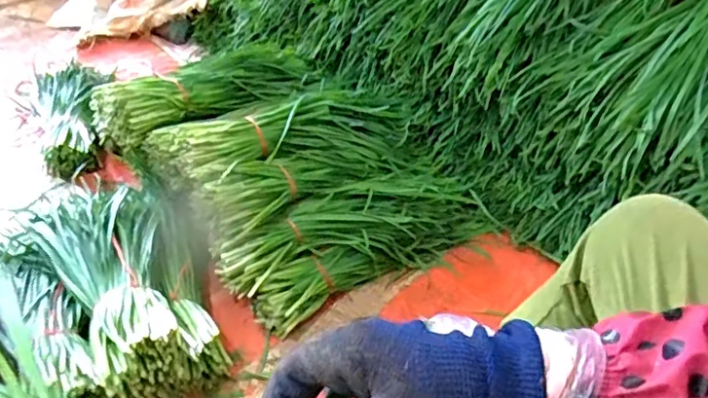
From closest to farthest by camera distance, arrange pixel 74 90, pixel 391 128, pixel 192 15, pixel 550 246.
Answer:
pixel 550 246 → pixel 391 128 → pixel 74 90 → pixel 192 15

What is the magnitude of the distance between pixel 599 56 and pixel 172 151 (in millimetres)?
737

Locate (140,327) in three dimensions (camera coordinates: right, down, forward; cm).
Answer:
(-27.5, 16.6, 72.6)

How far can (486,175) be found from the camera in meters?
1.135

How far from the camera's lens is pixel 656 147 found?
90.1cm

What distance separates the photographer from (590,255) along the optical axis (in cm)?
55.3

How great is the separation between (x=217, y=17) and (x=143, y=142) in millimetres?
698

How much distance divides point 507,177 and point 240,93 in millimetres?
547

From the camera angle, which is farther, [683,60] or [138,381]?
[683,60]

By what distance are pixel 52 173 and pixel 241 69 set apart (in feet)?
1.529

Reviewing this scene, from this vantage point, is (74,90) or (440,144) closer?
(440,144)

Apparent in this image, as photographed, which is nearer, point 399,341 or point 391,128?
point 399,341

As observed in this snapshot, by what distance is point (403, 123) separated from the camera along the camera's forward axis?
1181 mm

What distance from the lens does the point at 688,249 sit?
49.8cm

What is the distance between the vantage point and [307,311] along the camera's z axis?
36.46 inches

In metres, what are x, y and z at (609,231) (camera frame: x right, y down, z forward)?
(0.239, 0.030, 0.539)

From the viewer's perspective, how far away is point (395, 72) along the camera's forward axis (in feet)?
3.824

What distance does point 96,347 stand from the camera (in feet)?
2.392

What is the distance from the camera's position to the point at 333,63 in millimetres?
1275

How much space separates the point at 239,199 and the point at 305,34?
1.877 ft

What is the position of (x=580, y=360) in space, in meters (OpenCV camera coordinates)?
(0.111, 0.079, 0.281)

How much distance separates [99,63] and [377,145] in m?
0.865

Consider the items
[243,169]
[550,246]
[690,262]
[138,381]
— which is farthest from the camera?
[550,246]
